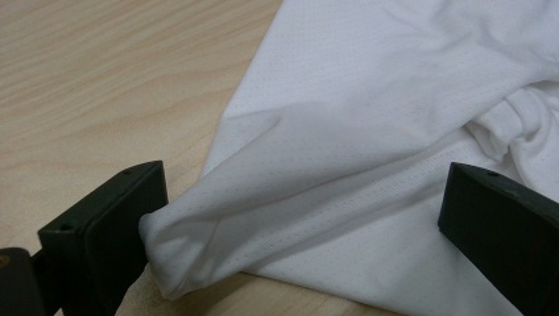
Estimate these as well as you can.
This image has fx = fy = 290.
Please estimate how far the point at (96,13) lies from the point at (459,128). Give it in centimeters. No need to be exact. about 18 centimeters
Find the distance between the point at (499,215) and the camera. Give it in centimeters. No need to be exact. about 7 centimeters
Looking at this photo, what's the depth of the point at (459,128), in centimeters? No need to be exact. about 10 centimeters
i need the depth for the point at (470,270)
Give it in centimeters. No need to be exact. about 8 centimeters
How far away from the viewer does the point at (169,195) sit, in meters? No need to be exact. about 0.10 meters
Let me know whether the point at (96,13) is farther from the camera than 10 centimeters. yep
